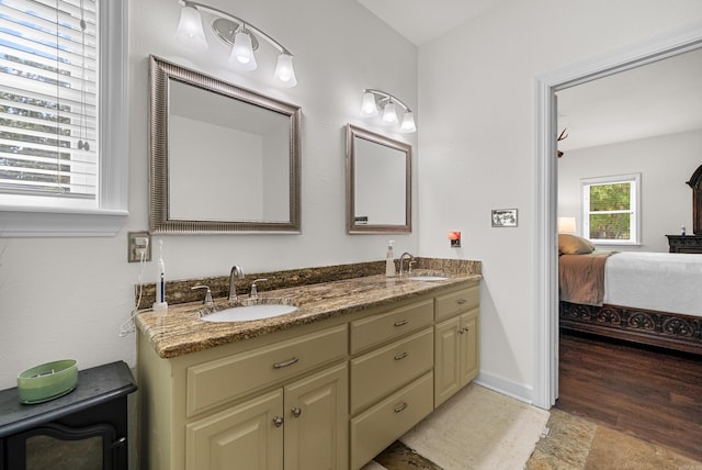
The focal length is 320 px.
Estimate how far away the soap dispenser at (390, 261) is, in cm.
239.1
